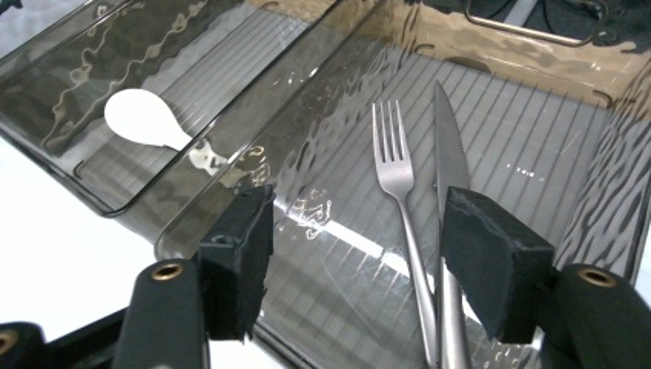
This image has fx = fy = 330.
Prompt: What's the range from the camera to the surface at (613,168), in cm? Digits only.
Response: 16.8

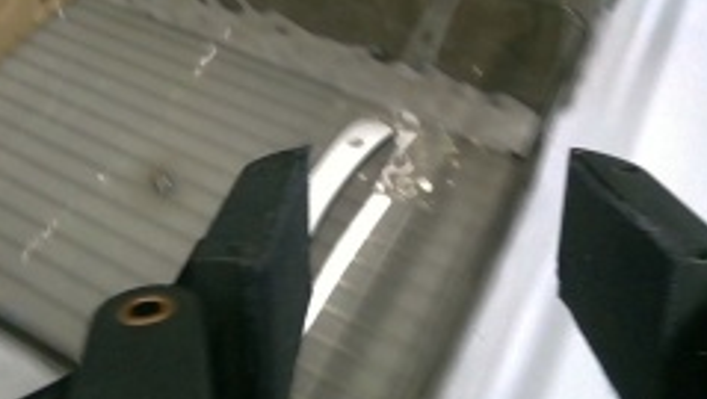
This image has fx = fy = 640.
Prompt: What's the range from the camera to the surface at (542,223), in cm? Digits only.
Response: 23.7

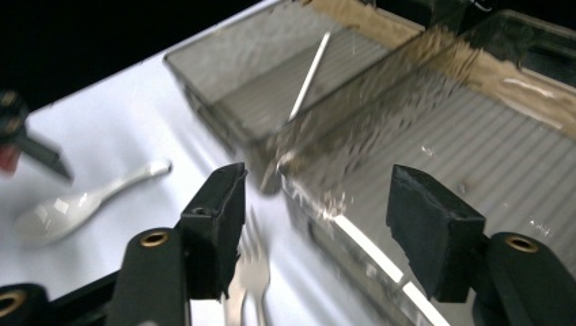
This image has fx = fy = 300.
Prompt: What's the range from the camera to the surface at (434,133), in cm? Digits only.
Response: 28.2

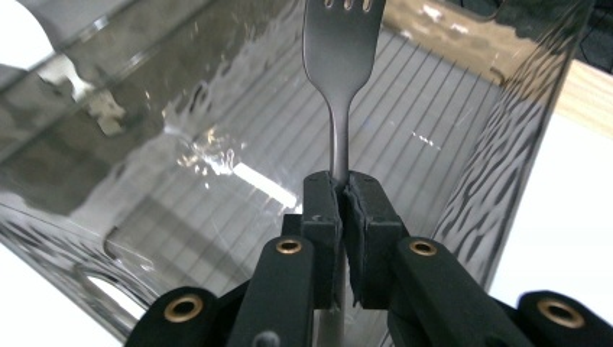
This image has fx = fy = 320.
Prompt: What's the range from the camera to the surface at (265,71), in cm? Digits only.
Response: 22.1

